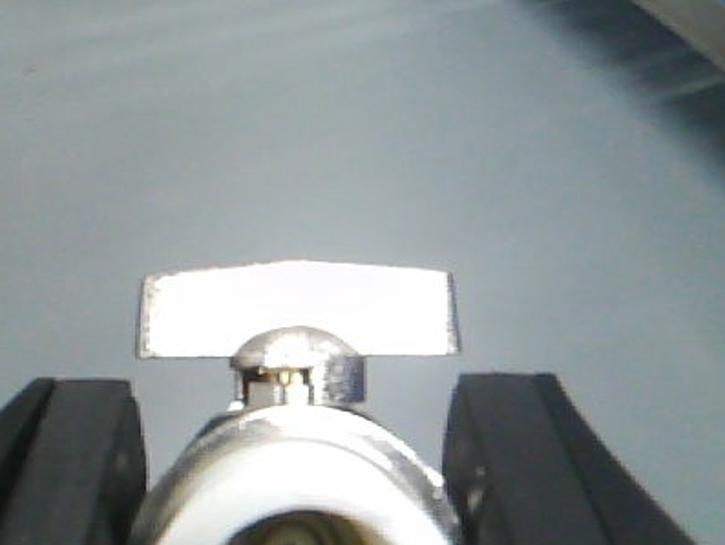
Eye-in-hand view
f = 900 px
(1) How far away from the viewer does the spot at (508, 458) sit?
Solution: 11cm.
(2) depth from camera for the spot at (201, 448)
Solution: 11cm.
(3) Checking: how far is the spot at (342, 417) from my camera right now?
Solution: 11cm.
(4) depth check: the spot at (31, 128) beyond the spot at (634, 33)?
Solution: No.
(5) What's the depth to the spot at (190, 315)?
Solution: 18cm.
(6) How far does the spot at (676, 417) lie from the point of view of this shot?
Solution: 144cm.
